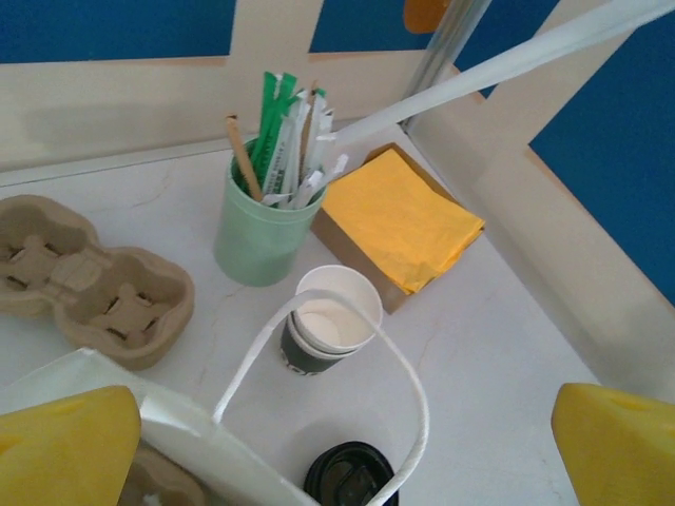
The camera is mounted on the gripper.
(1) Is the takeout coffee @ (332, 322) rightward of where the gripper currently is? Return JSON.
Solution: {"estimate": false}
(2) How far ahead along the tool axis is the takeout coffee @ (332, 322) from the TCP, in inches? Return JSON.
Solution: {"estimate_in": 12.9}
